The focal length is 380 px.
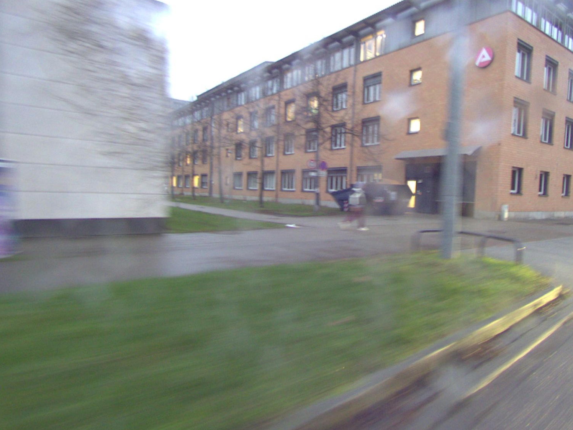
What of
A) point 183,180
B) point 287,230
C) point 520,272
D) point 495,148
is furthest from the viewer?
point 183,180

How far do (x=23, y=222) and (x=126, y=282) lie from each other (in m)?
2.53

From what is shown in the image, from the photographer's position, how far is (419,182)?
81.3ft

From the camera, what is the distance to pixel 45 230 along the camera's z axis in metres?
9.02

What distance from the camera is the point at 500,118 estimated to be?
65.9 feet

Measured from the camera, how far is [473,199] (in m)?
22.0

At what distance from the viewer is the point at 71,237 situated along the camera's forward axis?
8.96m

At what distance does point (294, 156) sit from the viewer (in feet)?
121

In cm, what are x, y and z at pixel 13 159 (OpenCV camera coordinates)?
(-585, -116, 861)

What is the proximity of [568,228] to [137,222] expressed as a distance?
17.4 meters

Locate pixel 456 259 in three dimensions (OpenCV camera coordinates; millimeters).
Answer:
(3253, 824, 7081)

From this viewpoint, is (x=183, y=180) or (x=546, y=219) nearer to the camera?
(x=546, y=219)

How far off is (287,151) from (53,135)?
30.4 metres

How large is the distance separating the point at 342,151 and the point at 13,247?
86.1 ft

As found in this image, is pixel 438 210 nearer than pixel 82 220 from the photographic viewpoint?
No

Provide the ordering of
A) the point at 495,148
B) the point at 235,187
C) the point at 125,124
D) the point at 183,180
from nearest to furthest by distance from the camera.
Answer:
the point at 125,124, the point at 495,148, the point at 235,187, the point at 183,180

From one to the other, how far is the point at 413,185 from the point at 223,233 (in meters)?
20.0

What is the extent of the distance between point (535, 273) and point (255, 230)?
7400 millimetres

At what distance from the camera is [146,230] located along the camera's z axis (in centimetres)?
1018

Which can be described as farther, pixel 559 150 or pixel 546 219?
pixel 559 150

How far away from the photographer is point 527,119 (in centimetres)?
2192

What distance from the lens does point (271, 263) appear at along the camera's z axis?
6248 millimetres

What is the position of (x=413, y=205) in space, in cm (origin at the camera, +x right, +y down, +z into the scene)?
(927, -68, 2719)
